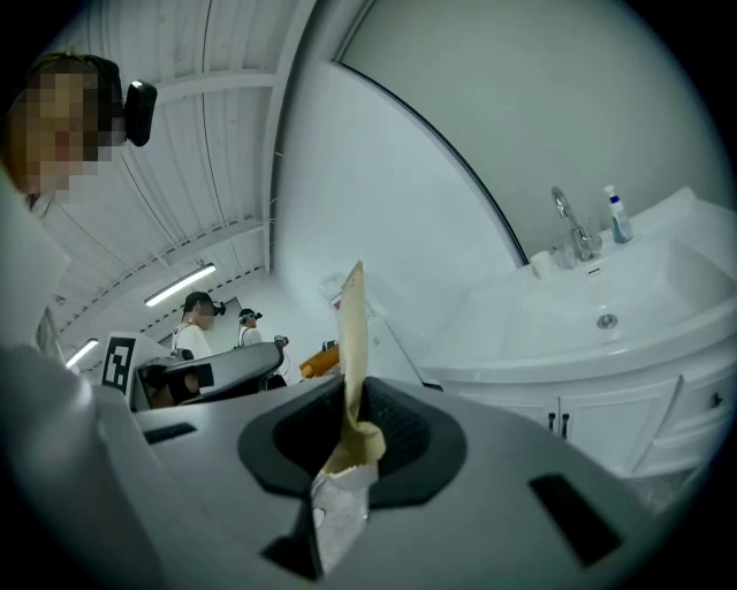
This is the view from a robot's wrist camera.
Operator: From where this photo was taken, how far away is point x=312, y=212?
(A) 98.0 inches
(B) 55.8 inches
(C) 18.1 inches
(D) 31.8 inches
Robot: B
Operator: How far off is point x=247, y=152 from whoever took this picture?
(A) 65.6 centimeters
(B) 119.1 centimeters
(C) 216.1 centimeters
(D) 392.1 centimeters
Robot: B
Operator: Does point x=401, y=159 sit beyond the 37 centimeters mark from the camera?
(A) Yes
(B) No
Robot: A
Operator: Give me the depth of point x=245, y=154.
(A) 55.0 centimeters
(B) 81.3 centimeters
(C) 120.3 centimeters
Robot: C
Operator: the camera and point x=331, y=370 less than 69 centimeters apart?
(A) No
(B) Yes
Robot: A
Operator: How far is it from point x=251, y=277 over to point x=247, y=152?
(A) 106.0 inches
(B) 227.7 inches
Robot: A
